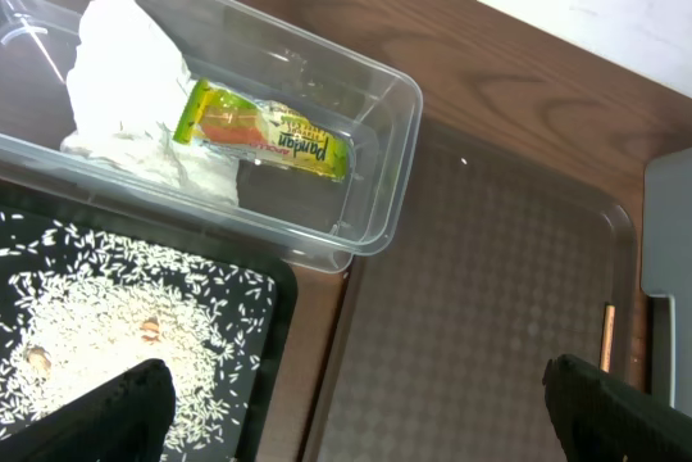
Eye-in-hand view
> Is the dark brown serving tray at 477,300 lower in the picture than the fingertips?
No.
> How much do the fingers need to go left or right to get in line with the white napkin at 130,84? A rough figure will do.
Left: 16 cm.
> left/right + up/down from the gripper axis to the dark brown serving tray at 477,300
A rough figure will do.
Right: 11 cm; down: 16 cm.
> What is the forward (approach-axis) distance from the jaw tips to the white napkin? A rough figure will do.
24 cm.
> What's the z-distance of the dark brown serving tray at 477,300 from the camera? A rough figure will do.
39 cm.
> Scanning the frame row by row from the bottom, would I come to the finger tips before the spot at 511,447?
No.
